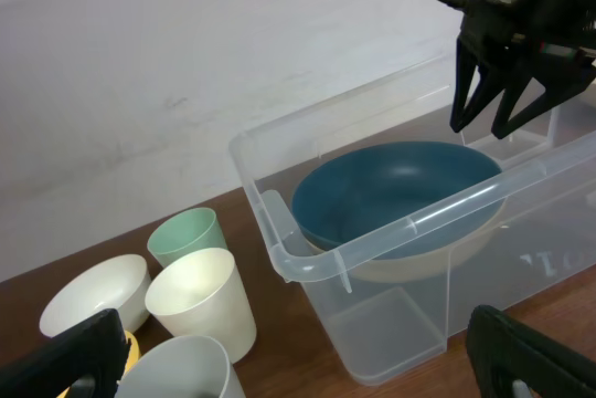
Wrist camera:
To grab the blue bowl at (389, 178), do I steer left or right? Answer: right
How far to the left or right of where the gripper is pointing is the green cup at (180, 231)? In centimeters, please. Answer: left: 13.4 centimeters
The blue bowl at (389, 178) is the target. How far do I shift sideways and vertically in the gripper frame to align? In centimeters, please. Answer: right: 10.3 centimeters / down: 9.0 centimeters
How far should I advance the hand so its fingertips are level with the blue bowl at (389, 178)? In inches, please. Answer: approximately 12.5 inches
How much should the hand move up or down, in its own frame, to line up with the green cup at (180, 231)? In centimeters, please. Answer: down: 13.6 centimeters
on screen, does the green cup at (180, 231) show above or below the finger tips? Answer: above
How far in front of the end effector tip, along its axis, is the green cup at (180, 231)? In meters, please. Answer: approximately 0.273 meters
